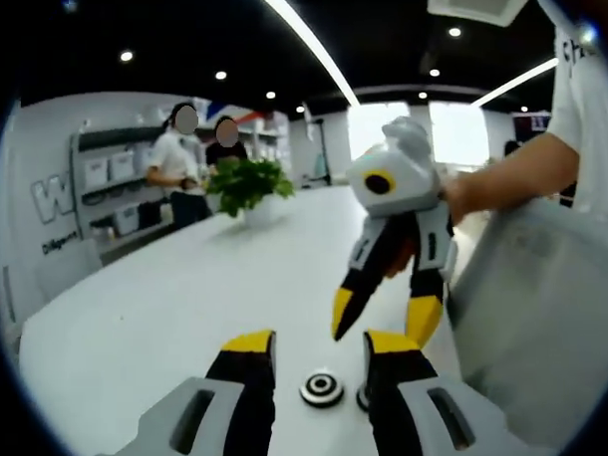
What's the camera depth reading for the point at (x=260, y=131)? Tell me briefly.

Looks like 3.487 m.

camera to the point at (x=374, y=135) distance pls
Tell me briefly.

Depth: 4.643 m.

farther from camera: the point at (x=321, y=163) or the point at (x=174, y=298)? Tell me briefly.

Probably the point at (x=321, y=163).

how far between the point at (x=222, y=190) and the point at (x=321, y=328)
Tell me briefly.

Roughly 0.671 m in a straight line.

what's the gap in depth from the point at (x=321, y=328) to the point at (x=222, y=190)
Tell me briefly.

Looks like 0.504 m.

